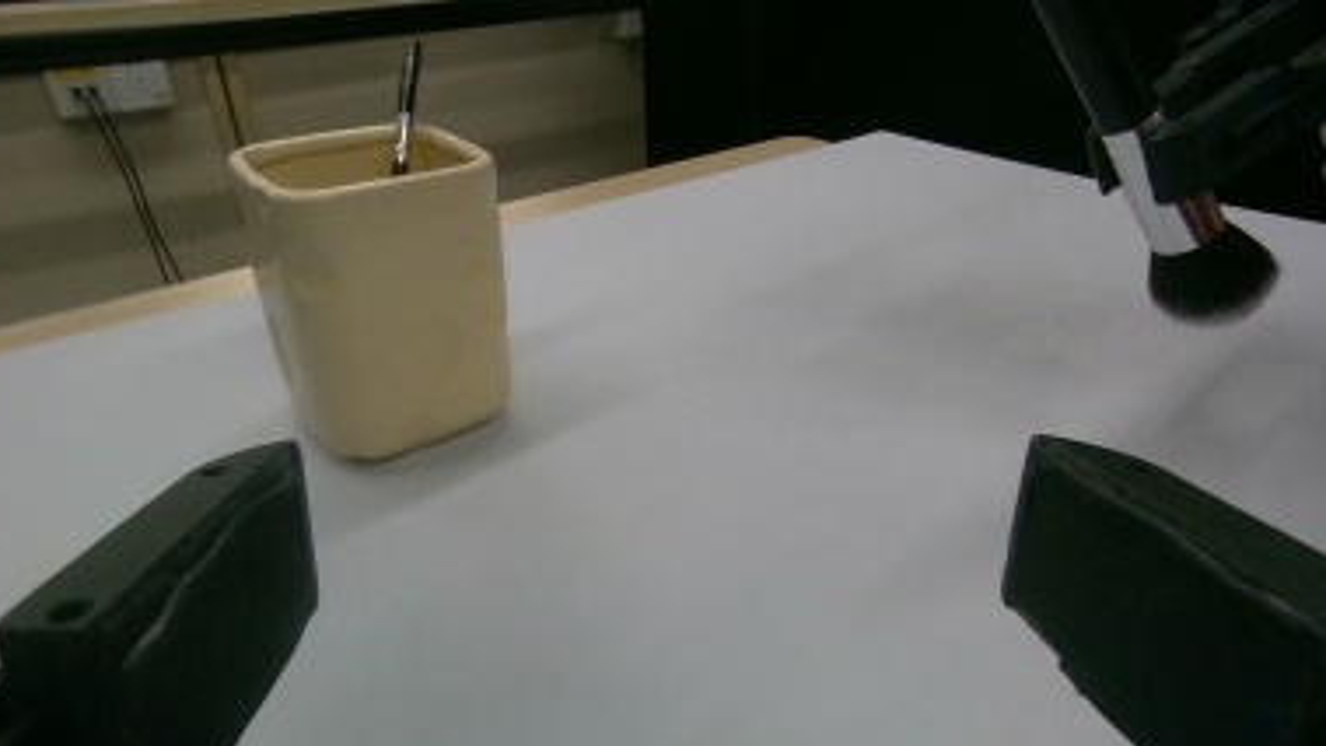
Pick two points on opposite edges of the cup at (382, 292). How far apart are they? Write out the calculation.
Actual size ≈ 13.2 cm
Edge pixels: (358, 131), (407, 450)
Size in the image = √((407 - 358)² + (450 - 131)²) = 323 px
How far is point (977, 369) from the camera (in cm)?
35.5
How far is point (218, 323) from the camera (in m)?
0.409
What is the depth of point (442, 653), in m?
0.224
